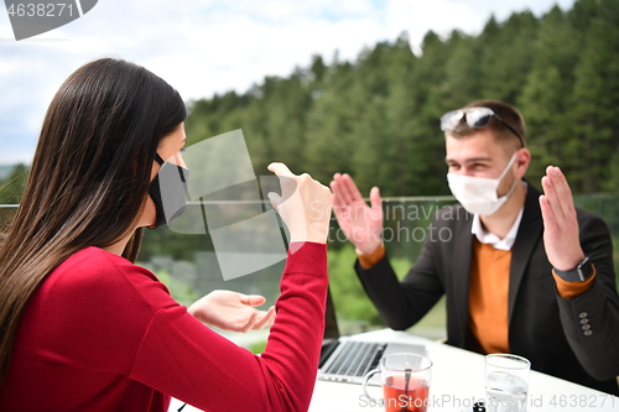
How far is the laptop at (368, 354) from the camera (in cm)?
128.4
